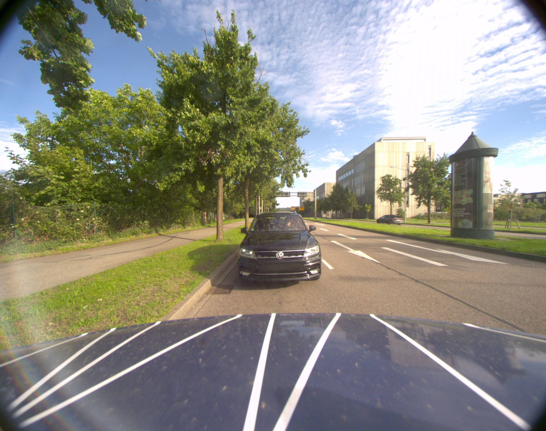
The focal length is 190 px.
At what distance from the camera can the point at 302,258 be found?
12.2 ft

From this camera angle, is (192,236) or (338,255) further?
(192,236)

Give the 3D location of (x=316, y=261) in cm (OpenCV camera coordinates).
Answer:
(89, 91, 397)

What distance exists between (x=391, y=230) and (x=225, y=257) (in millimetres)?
12791

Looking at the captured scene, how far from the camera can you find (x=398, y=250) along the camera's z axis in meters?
8.09

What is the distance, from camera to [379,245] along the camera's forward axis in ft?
31.5

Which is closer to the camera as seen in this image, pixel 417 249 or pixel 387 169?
pixel 417 249

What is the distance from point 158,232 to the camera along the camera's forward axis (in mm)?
13032

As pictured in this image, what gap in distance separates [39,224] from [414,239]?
16.6m

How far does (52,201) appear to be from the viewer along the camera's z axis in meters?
9.76

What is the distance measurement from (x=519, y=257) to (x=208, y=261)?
9837 mm

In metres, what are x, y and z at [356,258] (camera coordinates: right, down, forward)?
(2.96, 1.47, 6.86)

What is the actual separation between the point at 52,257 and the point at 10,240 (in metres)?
1.06

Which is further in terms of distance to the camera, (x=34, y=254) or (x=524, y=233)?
(x=524, y=233)

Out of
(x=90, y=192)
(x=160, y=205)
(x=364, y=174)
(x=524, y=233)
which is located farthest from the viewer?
(x=364, y=174)

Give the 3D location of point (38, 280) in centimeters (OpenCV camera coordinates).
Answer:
(-555, 148, 452)

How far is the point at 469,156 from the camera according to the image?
921 cm

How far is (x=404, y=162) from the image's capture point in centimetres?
5779

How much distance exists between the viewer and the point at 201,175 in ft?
38.4

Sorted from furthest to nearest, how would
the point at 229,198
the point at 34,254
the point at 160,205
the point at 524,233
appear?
1. the point at 229,198
2. the point at 524,233
3. the point at 160,205
4. the point at 34,254

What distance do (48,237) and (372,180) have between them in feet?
220

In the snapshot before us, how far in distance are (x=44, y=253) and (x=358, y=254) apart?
440 inches

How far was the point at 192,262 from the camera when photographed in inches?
253
